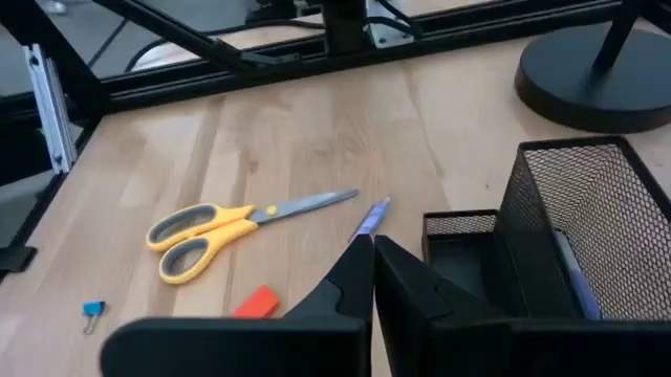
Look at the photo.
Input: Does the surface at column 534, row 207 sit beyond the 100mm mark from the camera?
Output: Yes.
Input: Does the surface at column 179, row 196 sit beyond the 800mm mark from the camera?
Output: No.
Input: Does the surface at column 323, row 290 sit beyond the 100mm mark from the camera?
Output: No.
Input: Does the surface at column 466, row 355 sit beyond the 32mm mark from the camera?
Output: Yes.
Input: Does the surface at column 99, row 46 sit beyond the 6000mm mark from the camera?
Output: No.
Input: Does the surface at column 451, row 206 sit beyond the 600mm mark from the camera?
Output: No.
